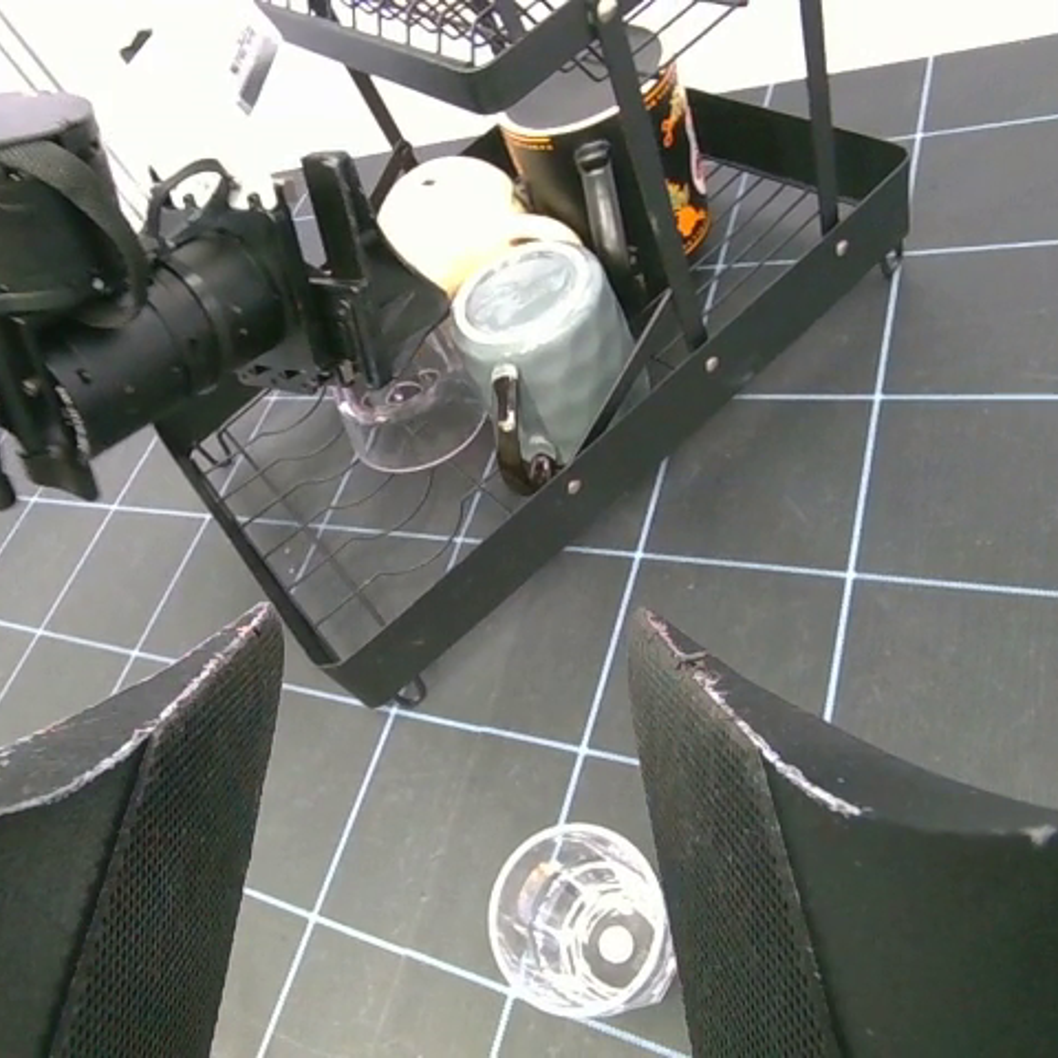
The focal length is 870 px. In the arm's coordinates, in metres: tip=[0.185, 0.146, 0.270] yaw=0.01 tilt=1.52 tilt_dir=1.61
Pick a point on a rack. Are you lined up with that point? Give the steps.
Rack: pixel (380, 567)
Spot straight below the gripper: (728, 931)
Error right in the picture ≈ -0.171 m
Error up in the picture ≈ 0.215 m
Picture right, in the arm's axes = (cos(yaw), sin(yaw)) = (cos(0.01), sin(0.01)) = (1.000, 0.010)
Picture up, in the arm's axes = (-sin(yaw), cos(yaw)) = (-0.010, 1.000)
Move = error right · picture right + error up · picture up = -0.171 · (1.000, 0.010) + 0.215 · (-0.010, 1.000) = (-0.173, 0.213) m
Goal = tip + move = (0.185, 0.146) + (-0.173, 0.213) = (0.012, 0.359) m
Length of the move = √((-0.173)² + 0.213²) = 0.274 m
Lined up (within 0.02 m)? 0.274 ≥ 0.02, so no
